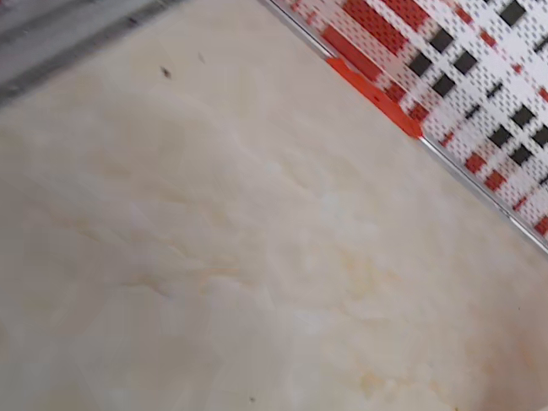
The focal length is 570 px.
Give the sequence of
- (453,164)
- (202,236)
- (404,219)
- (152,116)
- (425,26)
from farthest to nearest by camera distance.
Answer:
(453,164), (425,26), (404,219), (152,116), (202,236)

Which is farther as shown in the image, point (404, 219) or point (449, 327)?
point (404, 219)

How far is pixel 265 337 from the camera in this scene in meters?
0.36

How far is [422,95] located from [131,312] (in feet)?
1.16

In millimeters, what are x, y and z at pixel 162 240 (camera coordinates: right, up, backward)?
(-55, -18, -365)

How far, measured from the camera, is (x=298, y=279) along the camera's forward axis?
390 millimetres

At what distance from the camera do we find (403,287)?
42.6 centimetres

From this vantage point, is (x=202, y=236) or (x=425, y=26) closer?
(x=202, y=236)

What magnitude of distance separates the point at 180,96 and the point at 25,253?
0.14m

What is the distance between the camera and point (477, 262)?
483 mm

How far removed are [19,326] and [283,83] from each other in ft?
0.82

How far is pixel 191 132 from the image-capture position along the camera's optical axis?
417 mm

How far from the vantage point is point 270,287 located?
0.38 metres

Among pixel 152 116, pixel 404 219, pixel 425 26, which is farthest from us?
pixel 425 26

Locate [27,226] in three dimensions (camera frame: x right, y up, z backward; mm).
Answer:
(-109, -9, -341)

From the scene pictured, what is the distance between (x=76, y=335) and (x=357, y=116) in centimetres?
27.7

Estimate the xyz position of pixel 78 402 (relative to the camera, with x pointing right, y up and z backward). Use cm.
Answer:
(-7.8, -8.1, -30.4)

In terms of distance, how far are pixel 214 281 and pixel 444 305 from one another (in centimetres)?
17.7

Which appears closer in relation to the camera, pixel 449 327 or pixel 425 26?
pixel 449 327

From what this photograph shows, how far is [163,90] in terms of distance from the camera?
0.42m

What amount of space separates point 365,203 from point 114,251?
182 mm

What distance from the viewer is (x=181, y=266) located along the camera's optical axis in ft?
1.19

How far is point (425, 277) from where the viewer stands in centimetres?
44.2
